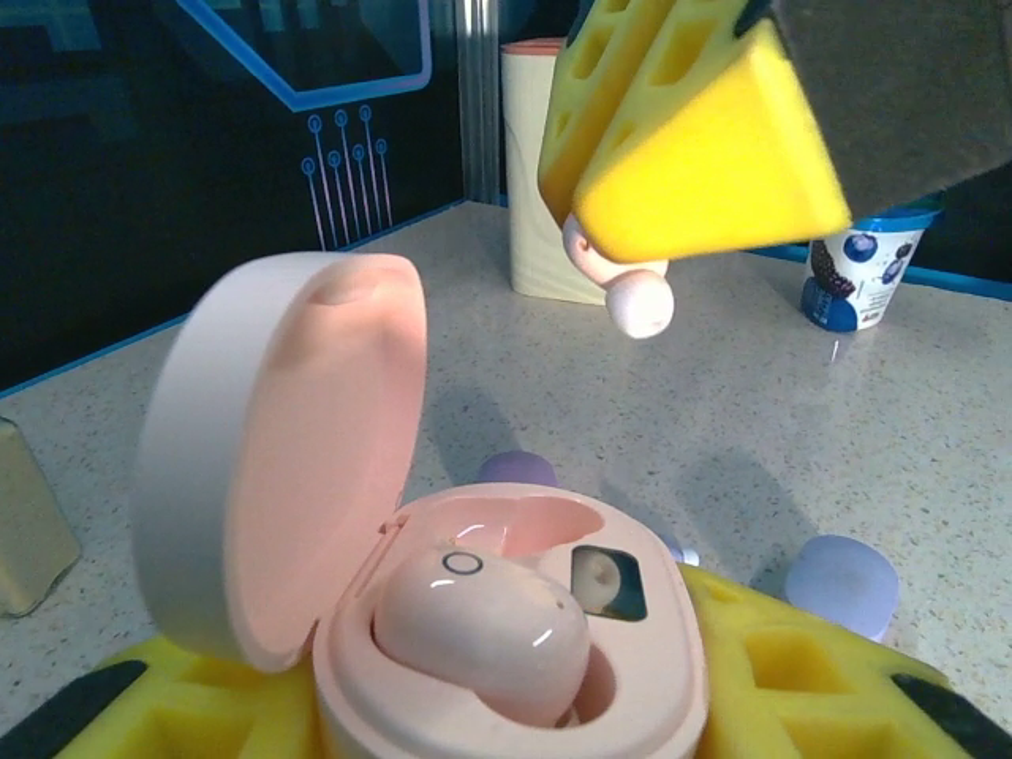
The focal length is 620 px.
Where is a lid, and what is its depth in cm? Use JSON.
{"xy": [226, 441], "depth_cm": 4.4}
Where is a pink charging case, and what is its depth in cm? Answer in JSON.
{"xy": [272, 530], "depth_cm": 5.5}
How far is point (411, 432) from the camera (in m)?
0.09
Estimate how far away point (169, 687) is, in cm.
5.7
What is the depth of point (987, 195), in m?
0.57
